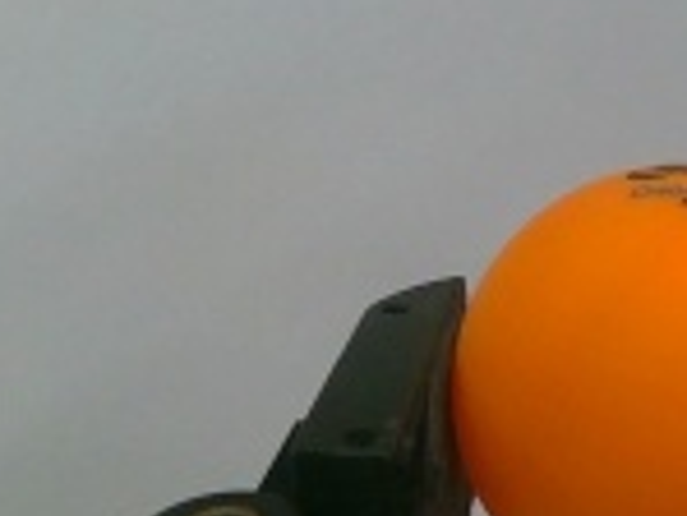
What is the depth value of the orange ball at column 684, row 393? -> 7.7 centimetres.
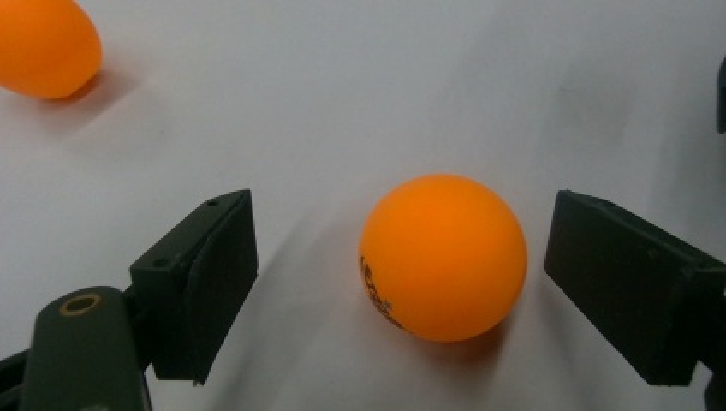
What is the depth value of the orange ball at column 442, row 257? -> 7.5 centimetres.
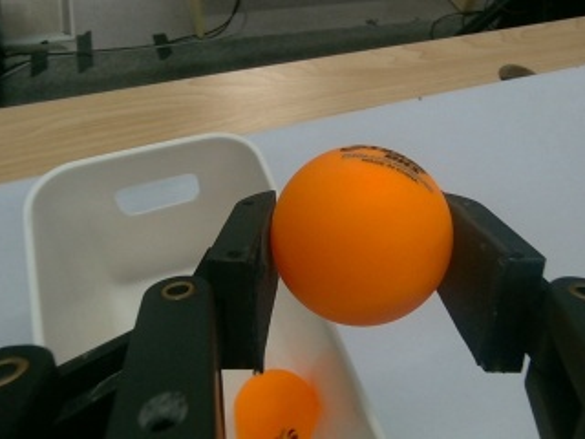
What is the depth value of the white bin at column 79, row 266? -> 20.1 centimetres.
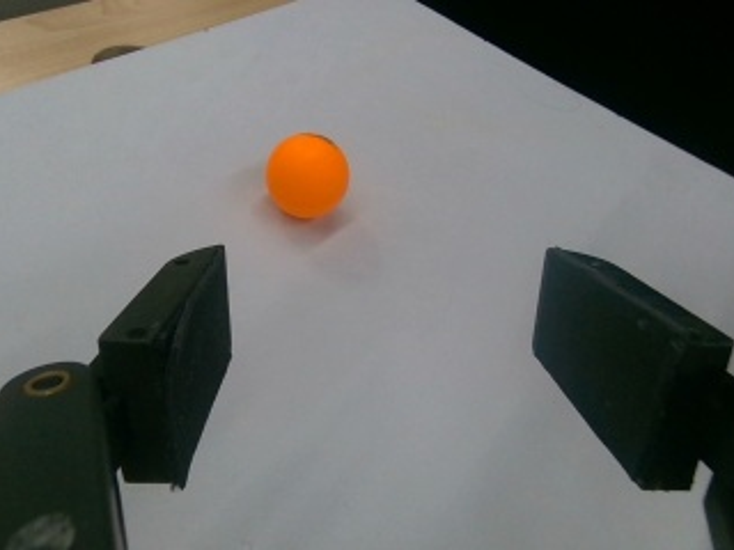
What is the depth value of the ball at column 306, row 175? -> 22.6 centimetres.
